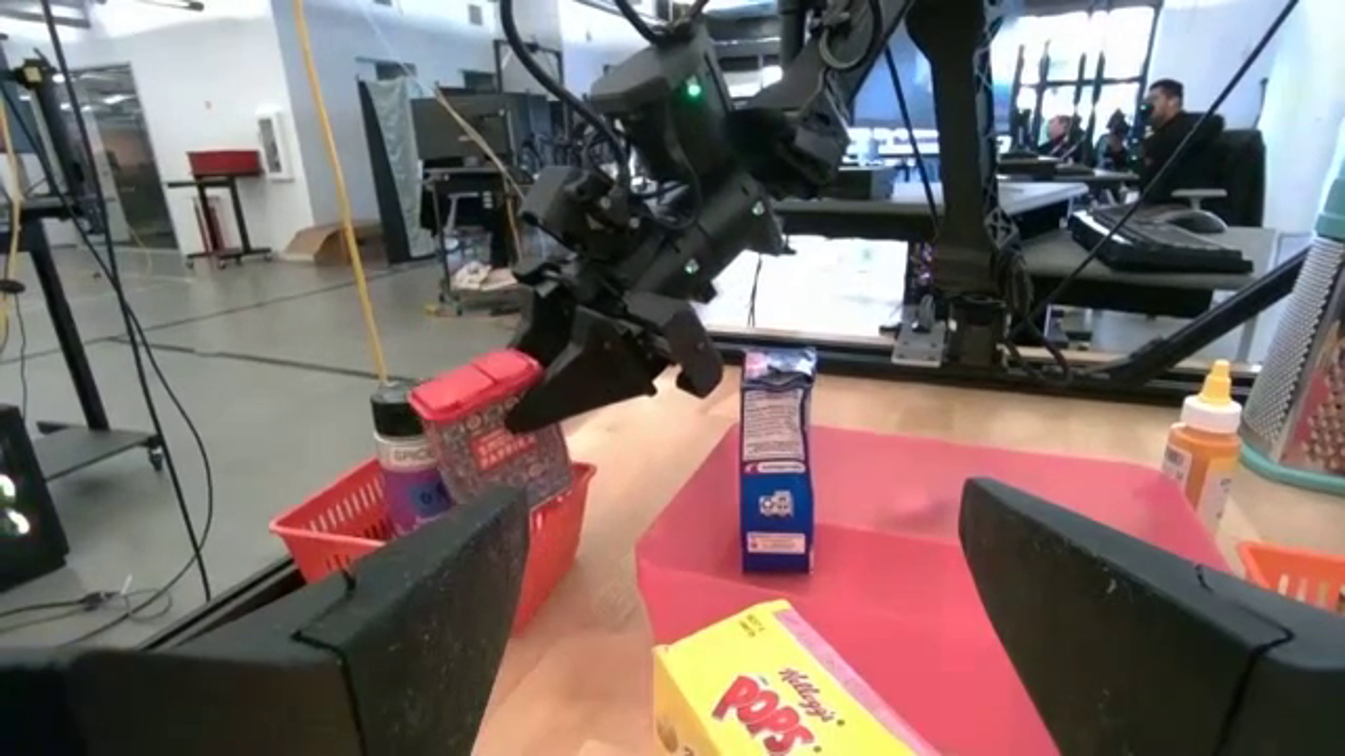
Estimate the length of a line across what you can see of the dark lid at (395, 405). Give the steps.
Physical size: about 3.0 cm
Opposite edges: (392, 385), (400, 437)
Size in pixels = sqrt((400 - 392)^2 + (437 - 385)^2) = 53 px
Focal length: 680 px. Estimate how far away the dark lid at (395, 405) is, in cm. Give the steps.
Distance from the camera = focal length * physical size / size in pixels = 680 * 3.0 / 53 = 38.5 cm
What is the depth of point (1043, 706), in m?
0.087
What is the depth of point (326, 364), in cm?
360.9
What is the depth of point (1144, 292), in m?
0.929
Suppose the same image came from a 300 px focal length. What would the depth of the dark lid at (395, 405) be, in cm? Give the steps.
Distance from the camera = focal length * physical size / size in pixels = 300 * 3.0 / 53 = 17.0 cm
